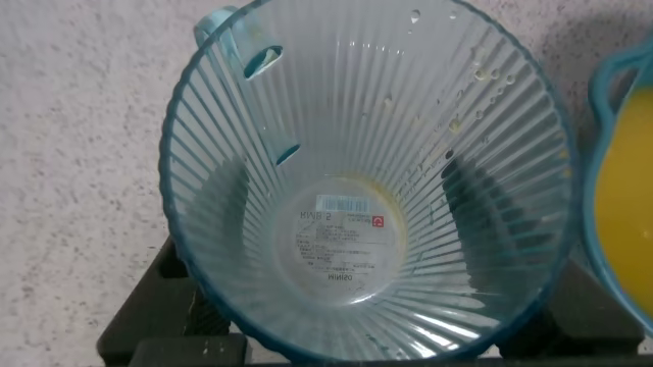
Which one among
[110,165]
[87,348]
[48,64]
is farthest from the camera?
[48,64]

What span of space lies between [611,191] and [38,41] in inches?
18.40

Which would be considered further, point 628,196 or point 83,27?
point 83,27

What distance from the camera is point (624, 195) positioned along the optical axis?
0.227m

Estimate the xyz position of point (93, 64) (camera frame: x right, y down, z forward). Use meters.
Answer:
(-0.190, -0.099, 0.274)

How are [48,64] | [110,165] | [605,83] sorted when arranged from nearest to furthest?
1. [605,83]
2. [110,165]
3. [48,64]

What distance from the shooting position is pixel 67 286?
23.3cm

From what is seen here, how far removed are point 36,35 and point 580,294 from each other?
15.72 inches

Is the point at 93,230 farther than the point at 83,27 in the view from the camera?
No

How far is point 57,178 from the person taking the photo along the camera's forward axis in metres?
0.252

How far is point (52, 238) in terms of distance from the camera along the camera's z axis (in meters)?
0.241

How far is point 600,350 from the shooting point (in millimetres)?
65

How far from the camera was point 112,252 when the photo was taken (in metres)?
0.237

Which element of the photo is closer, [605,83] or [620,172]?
[605,83]

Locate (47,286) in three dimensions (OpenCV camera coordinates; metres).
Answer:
(-0.195, 0.075, 0.233)

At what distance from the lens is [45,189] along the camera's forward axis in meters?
0.250

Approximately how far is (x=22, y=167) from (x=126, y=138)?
84 millimetres

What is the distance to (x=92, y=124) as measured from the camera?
0.856 feet

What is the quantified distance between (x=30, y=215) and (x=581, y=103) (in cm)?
42.4

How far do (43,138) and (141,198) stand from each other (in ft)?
0.329

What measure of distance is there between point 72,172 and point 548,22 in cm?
39.4

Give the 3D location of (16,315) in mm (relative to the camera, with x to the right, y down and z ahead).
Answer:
(-213, 94, 230)

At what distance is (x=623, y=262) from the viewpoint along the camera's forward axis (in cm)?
21.8
